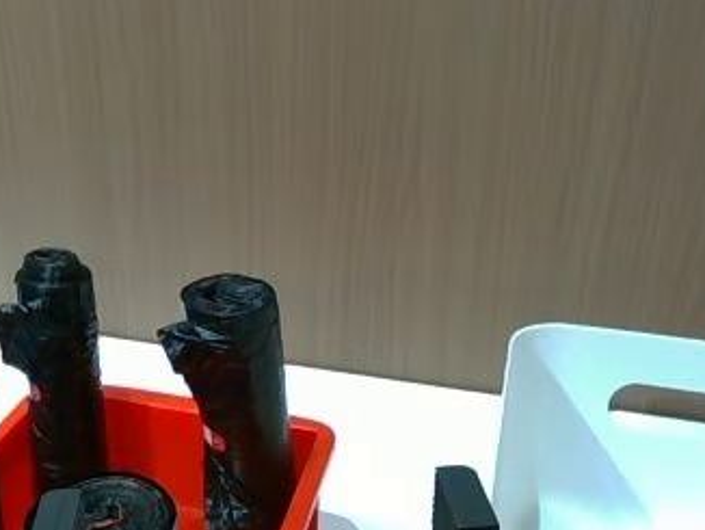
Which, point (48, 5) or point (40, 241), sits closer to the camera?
point (48, 5)

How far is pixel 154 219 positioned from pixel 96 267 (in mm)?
70

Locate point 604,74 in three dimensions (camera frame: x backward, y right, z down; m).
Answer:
(-0.538, 0.152, -0.117)

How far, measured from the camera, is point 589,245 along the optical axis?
582 millimetres

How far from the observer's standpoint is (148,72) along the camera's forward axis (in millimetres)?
591

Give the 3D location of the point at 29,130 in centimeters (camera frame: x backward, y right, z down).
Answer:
(-62.7, -24.8, -10.3)

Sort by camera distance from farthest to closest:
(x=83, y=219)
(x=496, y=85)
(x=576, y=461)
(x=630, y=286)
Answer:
(x=83, y=219) > (x=630, y=286) > (x=496, y=85) > (x=576, y=461)

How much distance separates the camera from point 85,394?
1.426 ft

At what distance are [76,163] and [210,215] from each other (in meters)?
0.113

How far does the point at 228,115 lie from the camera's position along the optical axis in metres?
0.592

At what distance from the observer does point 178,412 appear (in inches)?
18.26

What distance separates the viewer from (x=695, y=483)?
498mm

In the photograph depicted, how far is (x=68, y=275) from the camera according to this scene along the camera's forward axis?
1.358 feet

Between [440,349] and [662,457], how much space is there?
0.179 meters

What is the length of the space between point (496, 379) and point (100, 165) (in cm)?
33.2

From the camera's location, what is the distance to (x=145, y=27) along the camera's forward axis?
0.578 metres

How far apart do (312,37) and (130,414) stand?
27.0cm

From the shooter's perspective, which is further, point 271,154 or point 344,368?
point 344,368

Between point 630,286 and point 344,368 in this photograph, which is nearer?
point 630,286

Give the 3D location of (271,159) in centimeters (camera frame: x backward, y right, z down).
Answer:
(-59.9, -5.8, -7.5)

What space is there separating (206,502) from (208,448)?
32 mm

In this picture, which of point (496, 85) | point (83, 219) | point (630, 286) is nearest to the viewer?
point (496, 85)

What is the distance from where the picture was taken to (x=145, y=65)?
0.589 meters
